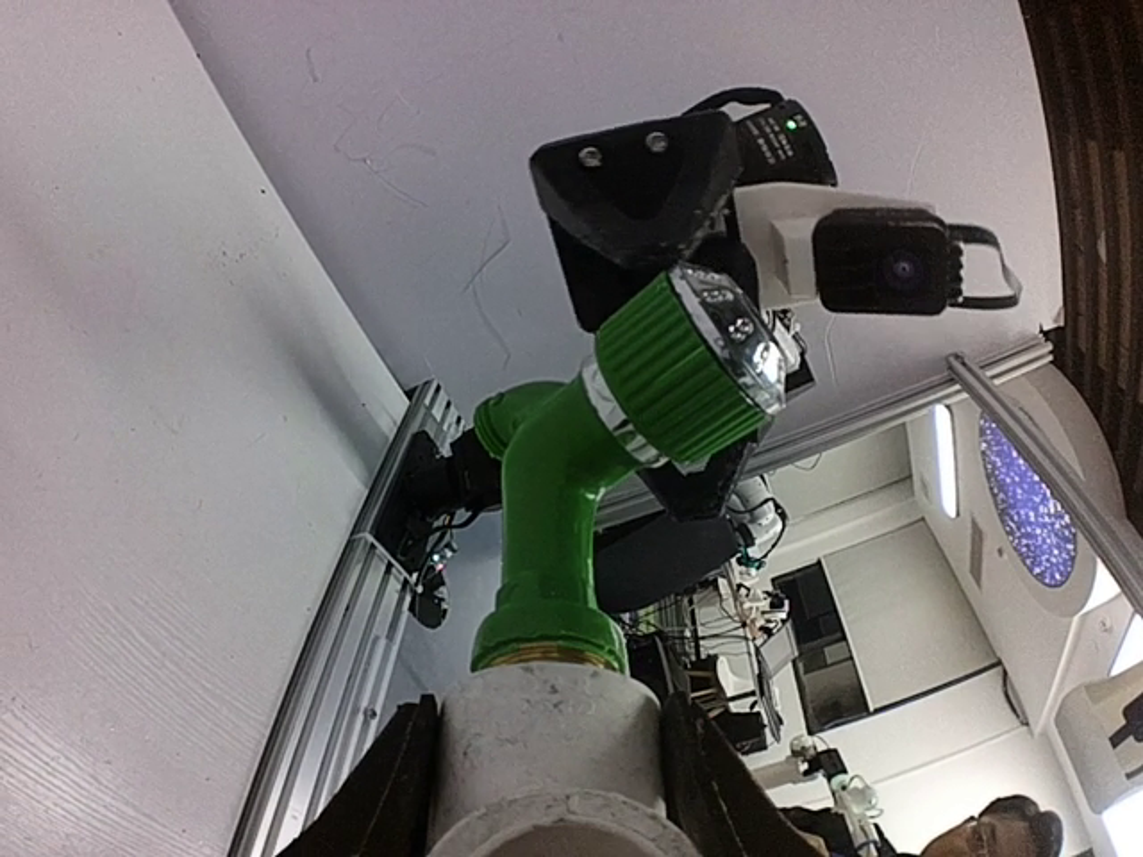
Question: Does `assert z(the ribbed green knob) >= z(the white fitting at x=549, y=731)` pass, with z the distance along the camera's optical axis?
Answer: Yes.

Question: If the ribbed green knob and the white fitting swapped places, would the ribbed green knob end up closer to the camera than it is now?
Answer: Yes.

